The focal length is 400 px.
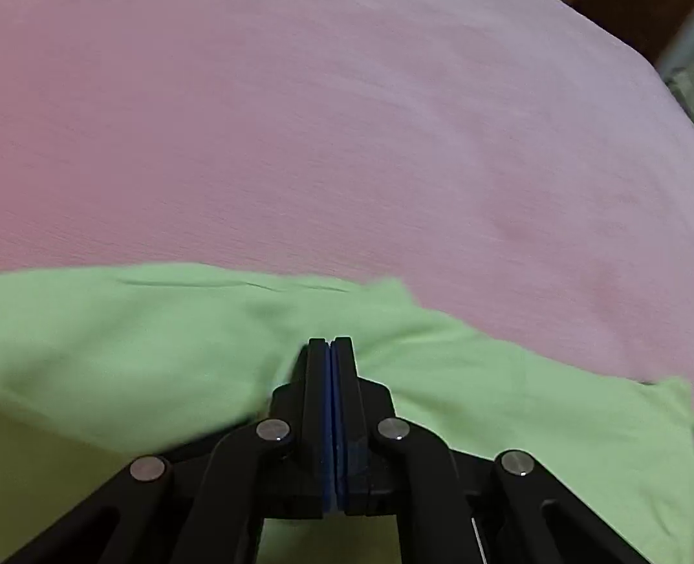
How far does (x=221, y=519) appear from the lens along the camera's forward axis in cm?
5.8

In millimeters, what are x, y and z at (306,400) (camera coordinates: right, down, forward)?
(-10, 29, 96)

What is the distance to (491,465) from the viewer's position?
0.256ft

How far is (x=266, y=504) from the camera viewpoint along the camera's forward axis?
2.82 inches

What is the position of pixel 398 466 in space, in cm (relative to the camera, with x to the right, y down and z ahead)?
(1.1, 3.8, 7.7)

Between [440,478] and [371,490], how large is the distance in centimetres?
1.4

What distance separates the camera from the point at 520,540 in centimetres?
5.7

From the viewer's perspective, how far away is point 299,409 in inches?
3.73

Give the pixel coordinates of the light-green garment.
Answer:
(60, 362)

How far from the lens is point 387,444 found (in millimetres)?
81

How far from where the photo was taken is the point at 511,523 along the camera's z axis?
6.2cm

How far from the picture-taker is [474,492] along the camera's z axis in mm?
72

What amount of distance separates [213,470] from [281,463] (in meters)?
0.015

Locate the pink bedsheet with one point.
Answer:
[254, 71]
